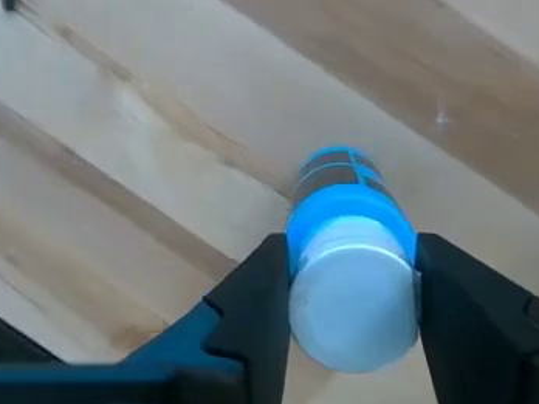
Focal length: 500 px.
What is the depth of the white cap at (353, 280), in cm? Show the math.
True span ≈ 3.0 cm
Opposite edges: (353, 217), (353, 372)
Span in pixels = 372 − 217 = 155 px
Depth = focal length × true span ÷ span in pixels = 500 × 3.0 ÷ 155 = 9.7 cm
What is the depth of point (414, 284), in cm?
9.3
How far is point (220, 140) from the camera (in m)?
0.204
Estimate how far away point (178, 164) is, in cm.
20.9
